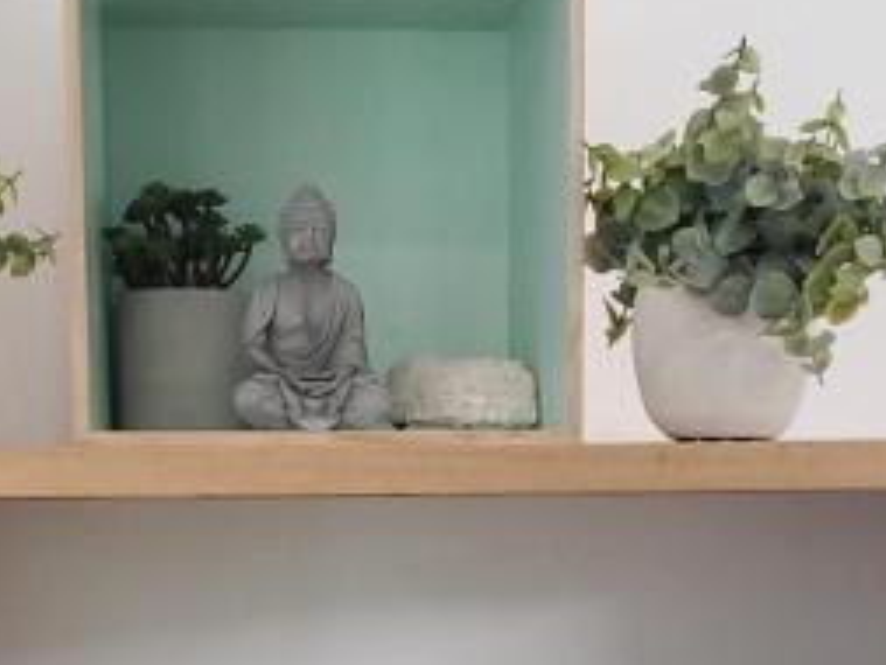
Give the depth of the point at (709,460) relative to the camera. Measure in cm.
About 120.2 centimetres.
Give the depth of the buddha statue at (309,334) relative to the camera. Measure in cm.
About 134.9 centimetres.
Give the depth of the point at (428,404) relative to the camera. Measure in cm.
About 131.1 centimetres.
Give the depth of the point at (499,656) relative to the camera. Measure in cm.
About 148.9 centimetres.
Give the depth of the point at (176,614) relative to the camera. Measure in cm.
About 147.7 centimetres.
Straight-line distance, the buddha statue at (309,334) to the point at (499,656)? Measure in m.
About 0.243 metres.
